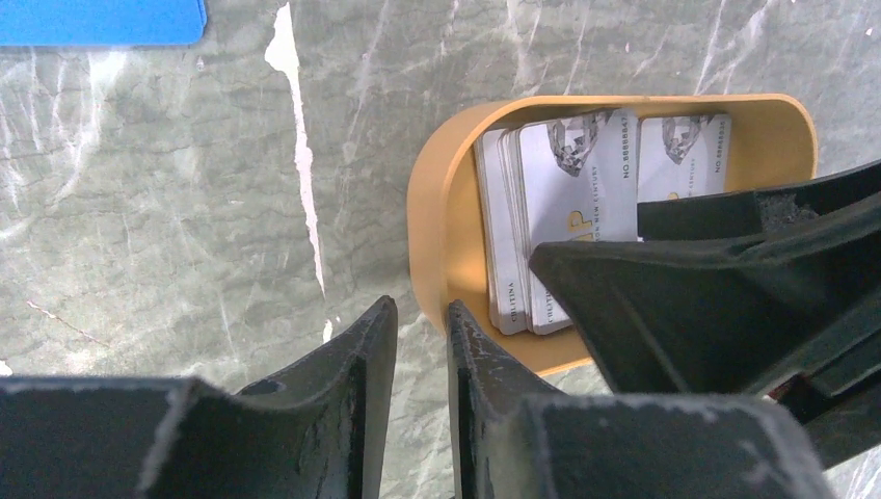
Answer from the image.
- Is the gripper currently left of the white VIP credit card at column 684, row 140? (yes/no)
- yes
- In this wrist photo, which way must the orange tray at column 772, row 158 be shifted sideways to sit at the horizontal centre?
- left
